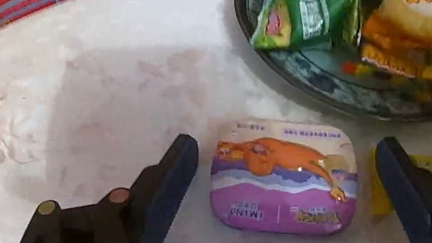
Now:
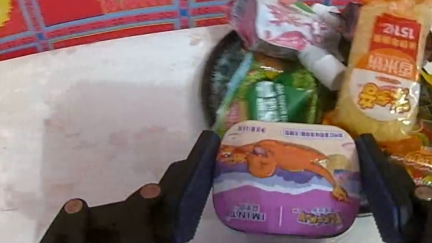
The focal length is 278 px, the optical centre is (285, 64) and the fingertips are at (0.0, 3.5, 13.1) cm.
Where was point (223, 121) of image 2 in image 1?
[263, 29]
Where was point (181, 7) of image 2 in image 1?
out of view
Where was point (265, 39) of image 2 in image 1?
out of view
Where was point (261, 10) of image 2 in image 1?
out of view
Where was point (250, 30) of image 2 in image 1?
out of view
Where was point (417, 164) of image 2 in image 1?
out of view
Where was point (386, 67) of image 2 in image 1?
out of view
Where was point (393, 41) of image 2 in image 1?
out of view
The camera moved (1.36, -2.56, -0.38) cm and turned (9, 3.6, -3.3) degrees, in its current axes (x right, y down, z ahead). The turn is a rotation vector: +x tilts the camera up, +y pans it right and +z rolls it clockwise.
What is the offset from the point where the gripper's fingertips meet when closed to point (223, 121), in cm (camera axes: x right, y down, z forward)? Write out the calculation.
Same point in image 1: (263, 29)
Lens distortion: small
Without the rotation = (263, 29) rotated by (-9, -3.6, 3.3) degrees = (246, 71)
Parallax in y = 71 - 121 = -50 px
Pixels from centre = 71 - 64 = 7 px
Depth = (focal length · move down - pixels from centre · move ahead) / parallax = (278 · (-2.56) - 7 · (-0.38)) / (-50) = (-711.68 - (-2.66)) / (-50) = -709.02 / (-50) = 14.2 cm
Right of the camera ≈ -3.3 cm
Down from the camera ≈ 3.0 cm
From the fingertips = (right, down, depth) - fingertips = (-3.3, 3.0, 14.2) - (0.0, 3.5, 13.1) = (-3.3, -0.5, 1.1) cm
Would the fingertips close on that exact spot? maybe
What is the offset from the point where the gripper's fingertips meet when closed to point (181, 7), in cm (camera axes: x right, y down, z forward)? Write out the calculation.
Same point in image 1: out of view, so can't triangulate
Depth ≈ 22.9 cm
Right of the camera ≈ -9.2 cm
Down from the camera ≈ -5.0 cm
From the fingertips = (right, down, depth) - fingertips = (-9.2, -5.0, 22.9) - (0.0, 3.5, 13.1) = (-9.2, -8.5, 9.8) cm
Would the fingertips close on that exact spot? no
